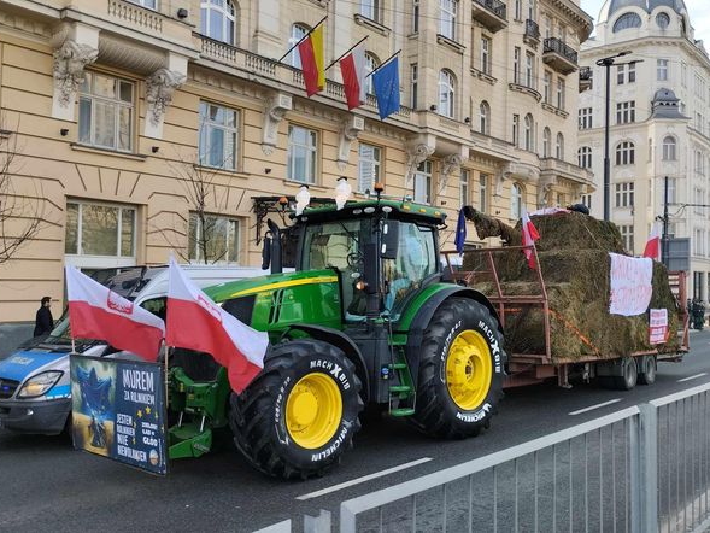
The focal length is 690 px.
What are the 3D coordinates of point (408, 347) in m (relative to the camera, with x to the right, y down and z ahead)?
(0.60, 0.93, 7.87)

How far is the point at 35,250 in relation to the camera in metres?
15.4

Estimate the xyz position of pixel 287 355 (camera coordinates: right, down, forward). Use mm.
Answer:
(-625, 821, 6426)

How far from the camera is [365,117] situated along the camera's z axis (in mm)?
23263

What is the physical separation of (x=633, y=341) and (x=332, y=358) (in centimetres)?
735

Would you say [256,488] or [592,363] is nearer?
[256,488]

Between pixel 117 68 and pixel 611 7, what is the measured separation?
2351 inches

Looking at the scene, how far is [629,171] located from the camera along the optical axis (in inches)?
2507

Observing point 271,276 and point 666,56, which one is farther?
point 666,56

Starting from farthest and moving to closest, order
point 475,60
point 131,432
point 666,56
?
point 666,56
point 475,60
point 131,432

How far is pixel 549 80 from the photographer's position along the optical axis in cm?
3695

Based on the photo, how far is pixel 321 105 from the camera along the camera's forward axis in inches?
862

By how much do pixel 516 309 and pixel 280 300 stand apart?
4714 millimetres

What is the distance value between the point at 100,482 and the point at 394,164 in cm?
2000

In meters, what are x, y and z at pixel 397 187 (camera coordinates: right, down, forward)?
(1.56, -2.91, 25.52)

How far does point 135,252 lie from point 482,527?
53.0 ft

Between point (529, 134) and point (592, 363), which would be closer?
point (592, 363)

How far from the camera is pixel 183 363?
693 centimetres

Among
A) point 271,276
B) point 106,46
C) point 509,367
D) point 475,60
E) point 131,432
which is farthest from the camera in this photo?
point 475,60

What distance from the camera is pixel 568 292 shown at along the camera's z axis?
1064cm

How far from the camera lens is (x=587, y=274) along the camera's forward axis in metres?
11.2

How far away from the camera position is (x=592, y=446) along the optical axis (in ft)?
12.1

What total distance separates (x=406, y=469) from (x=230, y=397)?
2.00 m
